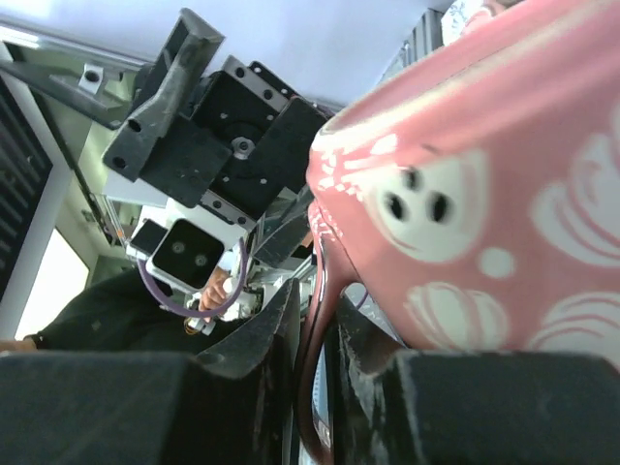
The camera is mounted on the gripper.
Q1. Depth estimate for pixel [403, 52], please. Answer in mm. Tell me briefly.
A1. Pixel [403, 52] appears at a camera distance of 704 millimeters.

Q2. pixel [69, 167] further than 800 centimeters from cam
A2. no

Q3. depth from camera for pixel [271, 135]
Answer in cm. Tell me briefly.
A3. From the lens, pixel [271, 135] is about 23.3 centimeters away.

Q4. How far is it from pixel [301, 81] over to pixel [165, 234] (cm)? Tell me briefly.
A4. The distance from pixel [301, 81] to pixel [165, 234] is 64.0 centimeters.

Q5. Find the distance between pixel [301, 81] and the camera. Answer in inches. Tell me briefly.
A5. From where the picture was taken, pixel [301, 81] is about 31.8 inches away.

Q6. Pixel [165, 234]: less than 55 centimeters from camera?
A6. yes

